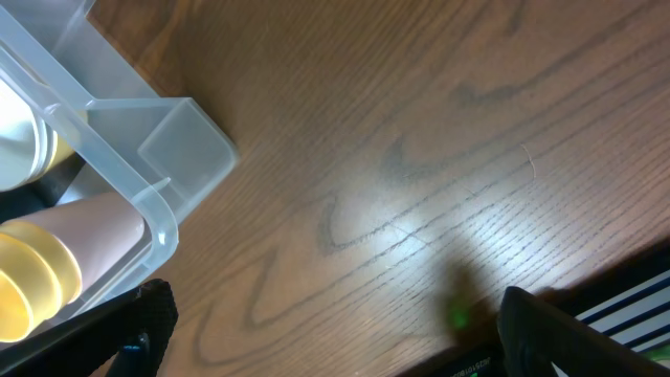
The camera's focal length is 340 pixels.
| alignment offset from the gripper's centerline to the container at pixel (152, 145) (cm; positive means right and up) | [-16.2, -2.0] |
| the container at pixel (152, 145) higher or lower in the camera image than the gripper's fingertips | higher |
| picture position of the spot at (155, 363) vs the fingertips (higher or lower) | lower |
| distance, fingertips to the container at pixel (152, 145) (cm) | 27.2 |
